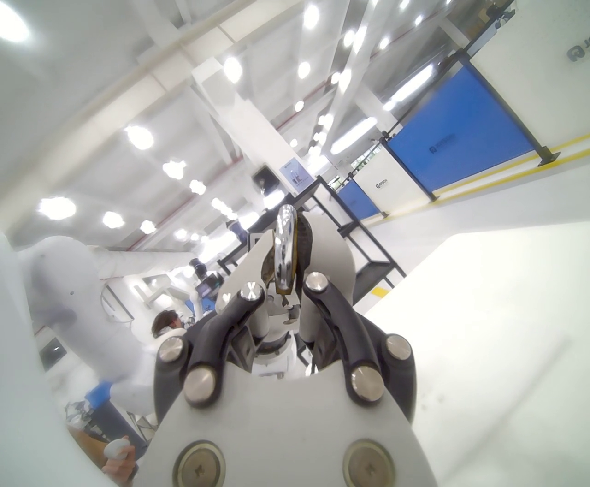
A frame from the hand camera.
Between pixel (x=216, y=172) and pixel (x=403, y=173), the one that comes first in depth is pixel (x=403, y=173).
The distance from the camera to pixel (x=433, y=58) exceeds that to pixel (x=328, y=13) by 1.6 metres.
Looking through the camera, pixel (x=396, y=241) is about 3.0 metres away.
Pixel (x=394, y=88) sits 5.6 metres from the camera.
Looking through the camera, pixel (x=86, y=16) is about 1.8 metres away.
